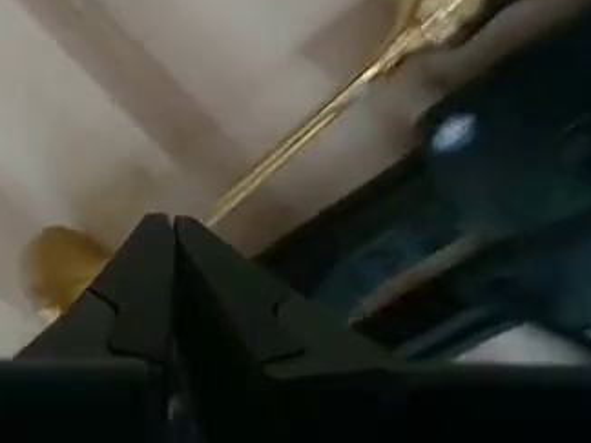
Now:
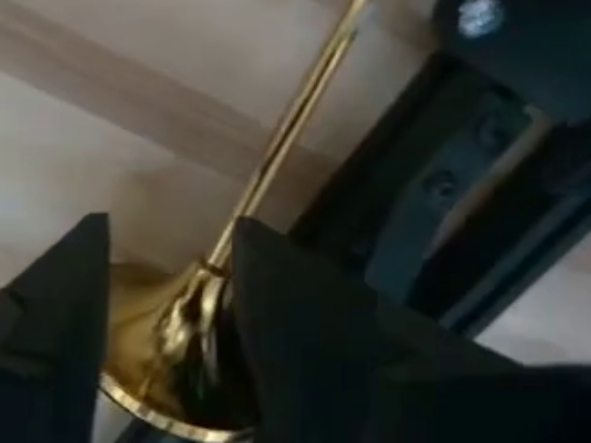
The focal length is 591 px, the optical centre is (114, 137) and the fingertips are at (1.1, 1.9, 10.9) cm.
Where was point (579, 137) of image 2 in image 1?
[489, 255]
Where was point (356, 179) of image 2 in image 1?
[312, 234]
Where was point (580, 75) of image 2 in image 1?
[512, 209]
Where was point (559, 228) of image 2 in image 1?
[470, 326]
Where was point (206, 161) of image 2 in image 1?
[193, 173]
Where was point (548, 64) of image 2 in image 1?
[490, 191]
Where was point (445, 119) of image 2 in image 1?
[396, 210]
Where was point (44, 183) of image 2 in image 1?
[57, 151]
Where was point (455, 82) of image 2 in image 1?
[413, 185]
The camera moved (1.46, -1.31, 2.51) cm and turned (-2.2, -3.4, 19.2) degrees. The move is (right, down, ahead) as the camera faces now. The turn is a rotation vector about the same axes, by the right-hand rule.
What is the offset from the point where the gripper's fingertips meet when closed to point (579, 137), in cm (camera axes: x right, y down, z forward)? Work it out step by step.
Match in image 1: (489, 255)
Lens distortion: small
Without the rotation = (489, 255) rotated by (2.2, 3.4, -19.2) degrees = (554, 96)
Shift in y = 96 - 137 = -41 px
Pixels from centre = 96 - 137 = -41 px
Depth = (focal length · move down - pixels from centre · move ahead) / shift = (591 · (-1.31) - (-41) · 2.51) / (-41) = (-774.21 - (-102.91)) / (-41) = -671.3 / (-41) = 16.4 cm
Right of the camera ≈ 13.1 cm
Down from the camera ≈ 0.0 cm
Offset = (right, down, depth) - fingertips = (13.1, 0.0, 16.4) - (1.1, 1.9, 10.9) = (12.0, -1.9, 5.5) cm
Between the fingers? no
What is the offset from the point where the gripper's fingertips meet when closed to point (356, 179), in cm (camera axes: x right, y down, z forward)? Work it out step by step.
Match in image 1: (312, 234)
Lens distortion: small
Without the rotation = (312, 234) rotated by (2.2, 3.4, -19.2) degrees = (368, 136)
Shift in y = 136 - 179 = -43 px
Pixels from centre = 136 - 137 = -1 px
Depth = (focal length · move down - pixels from centre · move ahead) / shift = (591 · (-1.31) - (-1) · 2.51) / (-43) = (-774.21 - (-2.51)) / (-43) = -771.7 / (-43) = 17.9 cm
Right of the camera = (x - centre x) · depth / focal length = (356 - 114) · 17.9 / 591 = 7.3 cm
Down from the camera = (y - centre y) · depth / focal length = (179 - 137) · 17.9 / 591 = 1.3 cm
Offset = (right, down, depth) - fingertips = (7.3, 1.3, 17.9) - (1.1, 1.9, 10.9) = (6.2, -0.6, 7.0) cm
Between the fingers? no
